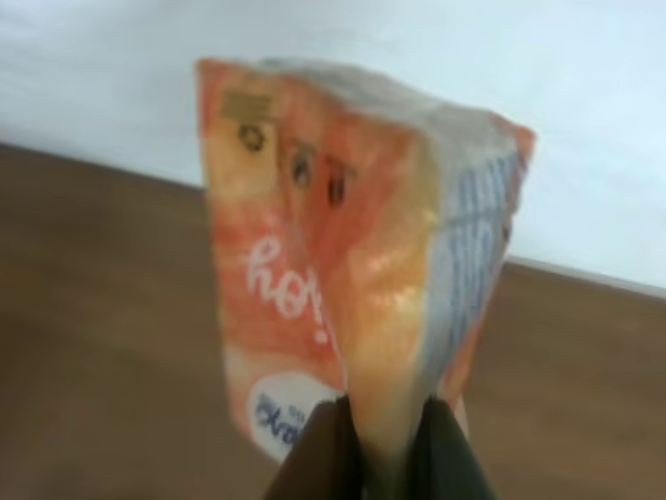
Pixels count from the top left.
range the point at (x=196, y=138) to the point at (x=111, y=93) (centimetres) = 7.1
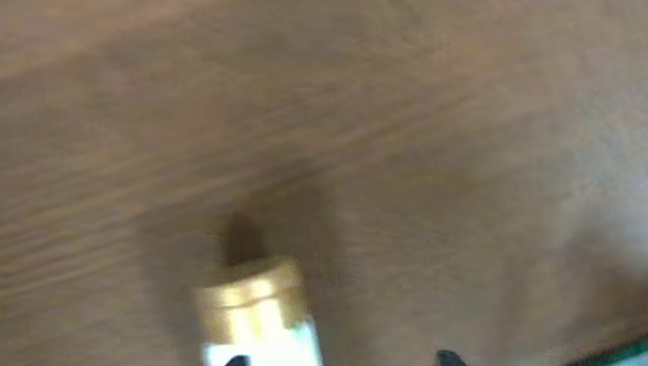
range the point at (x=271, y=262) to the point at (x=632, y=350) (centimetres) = 20.1
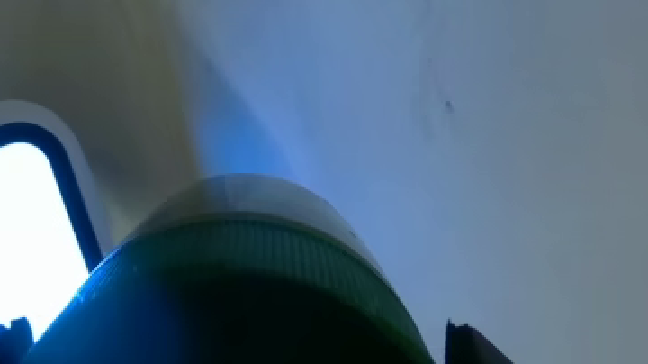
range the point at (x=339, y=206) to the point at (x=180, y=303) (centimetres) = 13.5
